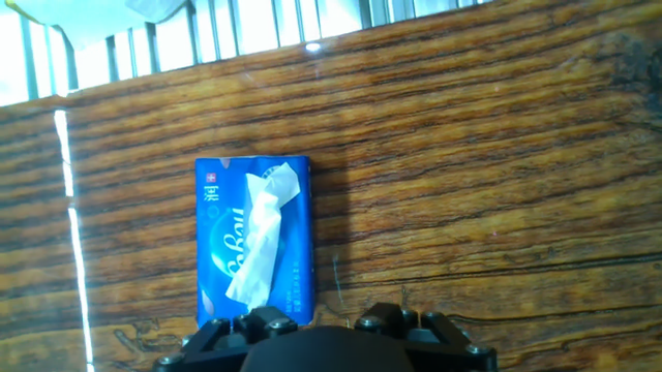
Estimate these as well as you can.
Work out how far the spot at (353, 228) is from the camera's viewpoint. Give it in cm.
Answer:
42.4 centimetres
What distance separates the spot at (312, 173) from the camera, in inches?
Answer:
16.8 inches
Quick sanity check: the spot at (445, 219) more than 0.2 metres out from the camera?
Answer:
yes
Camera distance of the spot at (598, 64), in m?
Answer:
0.416 metres
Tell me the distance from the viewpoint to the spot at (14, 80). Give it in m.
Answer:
0.442 metres
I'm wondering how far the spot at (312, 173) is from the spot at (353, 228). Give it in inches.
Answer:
2.5 inches
